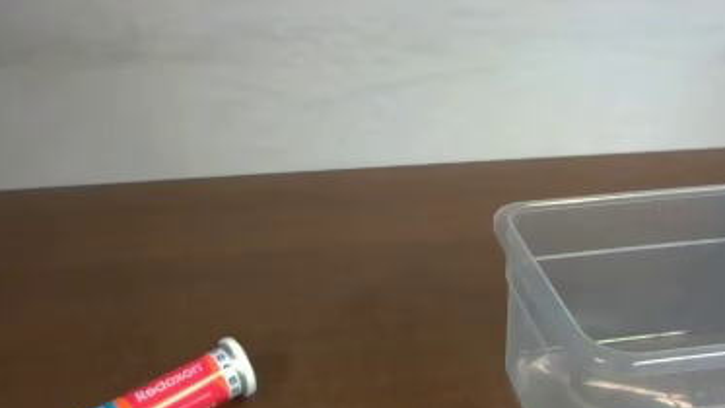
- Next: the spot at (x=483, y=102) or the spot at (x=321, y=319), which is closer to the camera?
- the spot at (x=321, y=319)
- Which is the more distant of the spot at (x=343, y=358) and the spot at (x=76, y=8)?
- the spot at (x=76, y=8)
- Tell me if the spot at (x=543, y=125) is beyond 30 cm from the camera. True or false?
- true
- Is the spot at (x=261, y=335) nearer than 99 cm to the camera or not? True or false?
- true
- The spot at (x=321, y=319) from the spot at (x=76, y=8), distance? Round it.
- 35 cm
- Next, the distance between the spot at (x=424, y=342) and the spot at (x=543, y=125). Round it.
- 32 cm
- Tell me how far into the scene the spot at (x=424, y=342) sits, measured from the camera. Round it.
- 38 cm
